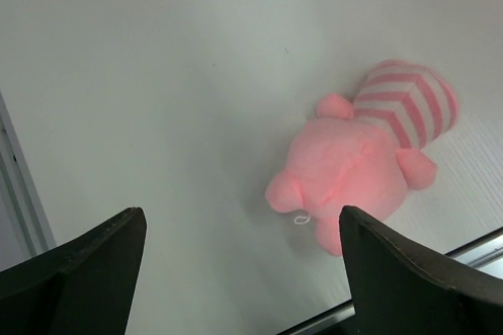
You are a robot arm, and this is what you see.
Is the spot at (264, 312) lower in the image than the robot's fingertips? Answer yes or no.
Yes.
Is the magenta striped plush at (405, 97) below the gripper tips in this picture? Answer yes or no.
No.
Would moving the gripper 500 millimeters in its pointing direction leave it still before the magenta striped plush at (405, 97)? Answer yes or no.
No.
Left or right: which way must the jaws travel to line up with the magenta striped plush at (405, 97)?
Right.
